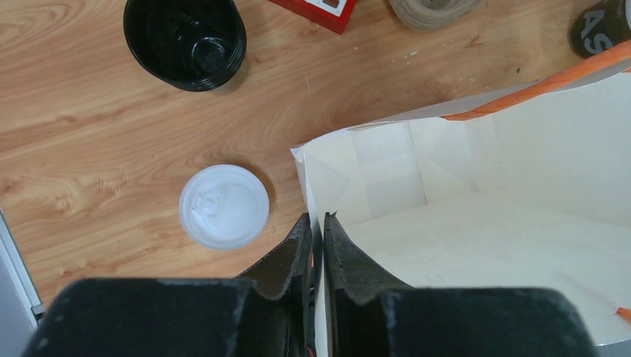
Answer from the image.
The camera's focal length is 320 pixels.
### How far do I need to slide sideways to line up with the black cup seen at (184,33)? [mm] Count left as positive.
134

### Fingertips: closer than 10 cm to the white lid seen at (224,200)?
No.

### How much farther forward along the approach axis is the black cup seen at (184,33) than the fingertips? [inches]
9.1

